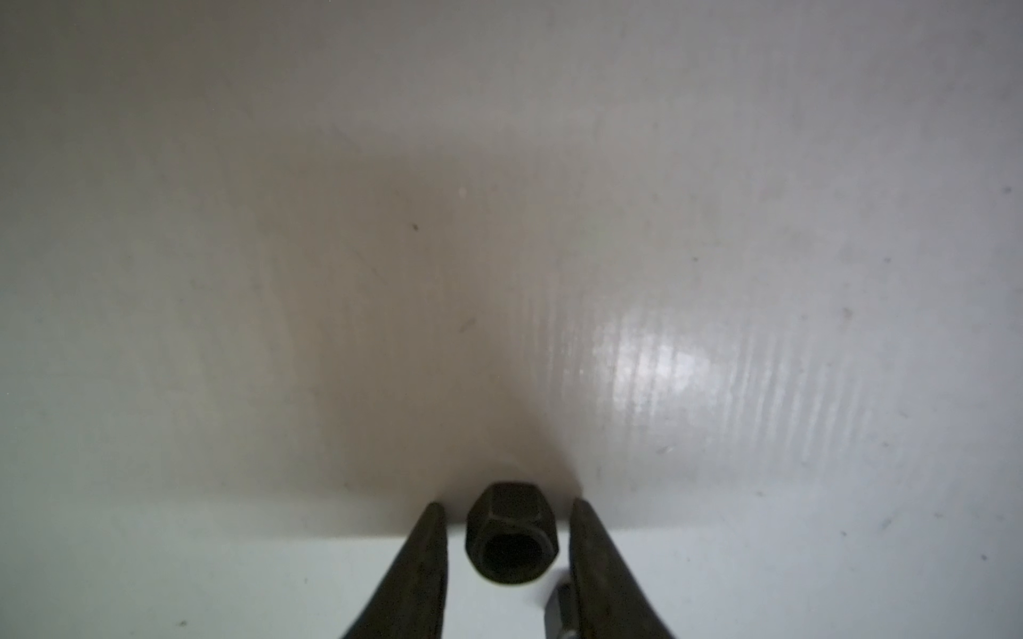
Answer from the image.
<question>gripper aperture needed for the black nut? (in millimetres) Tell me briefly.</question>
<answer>22 mm, roughly.</answer>
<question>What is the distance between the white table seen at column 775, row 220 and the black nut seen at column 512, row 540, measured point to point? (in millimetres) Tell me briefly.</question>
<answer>Roughly 88 mm.</answer>
